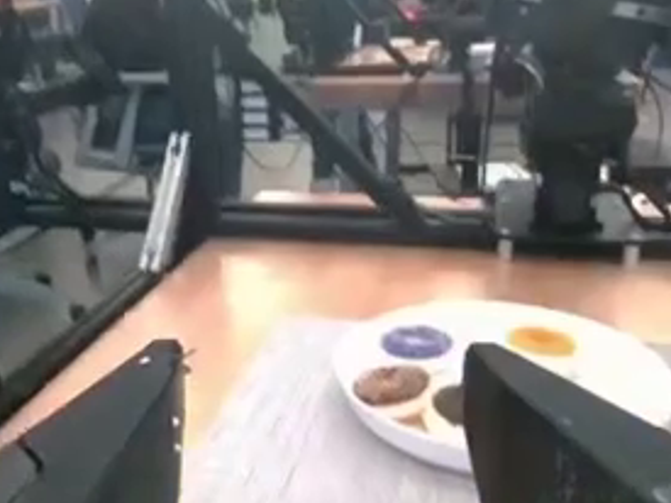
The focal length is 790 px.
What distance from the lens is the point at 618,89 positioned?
706mm

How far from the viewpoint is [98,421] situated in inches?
3.22

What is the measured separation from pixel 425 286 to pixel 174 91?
315 millimetres

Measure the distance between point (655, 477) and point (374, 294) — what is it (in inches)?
23.88

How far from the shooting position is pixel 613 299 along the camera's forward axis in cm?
67.2

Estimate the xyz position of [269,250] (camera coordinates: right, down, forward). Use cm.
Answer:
(-6.8, -0.1, 79.7)

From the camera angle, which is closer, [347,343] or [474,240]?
[347,343]

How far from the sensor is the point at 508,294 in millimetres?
677

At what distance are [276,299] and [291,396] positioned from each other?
0.570 feet

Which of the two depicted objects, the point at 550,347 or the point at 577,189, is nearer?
the point at 550,347

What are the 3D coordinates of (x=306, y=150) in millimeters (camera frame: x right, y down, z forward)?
(-34, -108, 855)

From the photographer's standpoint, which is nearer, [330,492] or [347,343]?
[330,492]

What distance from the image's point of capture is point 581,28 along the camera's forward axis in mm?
575

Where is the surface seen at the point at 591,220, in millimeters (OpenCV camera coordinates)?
(236, -28, 776)

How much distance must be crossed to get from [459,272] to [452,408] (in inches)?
11.29

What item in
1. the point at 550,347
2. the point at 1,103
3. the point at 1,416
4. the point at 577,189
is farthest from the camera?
the point at 1,103

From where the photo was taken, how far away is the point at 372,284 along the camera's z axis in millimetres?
704

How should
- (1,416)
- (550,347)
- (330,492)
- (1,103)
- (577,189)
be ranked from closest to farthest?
(330,492) → (1,416) → (550,347) → (577,189) → (1,103)

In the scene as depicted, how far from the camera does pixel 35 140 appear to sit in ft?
2.853

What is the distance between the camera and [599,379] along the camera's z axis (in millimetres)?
517

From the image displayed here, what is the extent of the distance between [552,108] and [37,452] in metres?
0.699

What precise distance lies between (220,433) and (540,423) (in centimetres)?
39.9

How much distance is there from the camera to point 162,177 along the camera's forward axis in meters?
0.776
